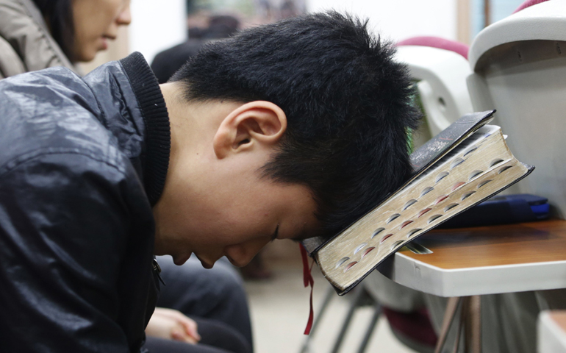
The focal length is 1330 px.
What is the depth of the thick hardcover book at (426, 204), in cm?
114.5
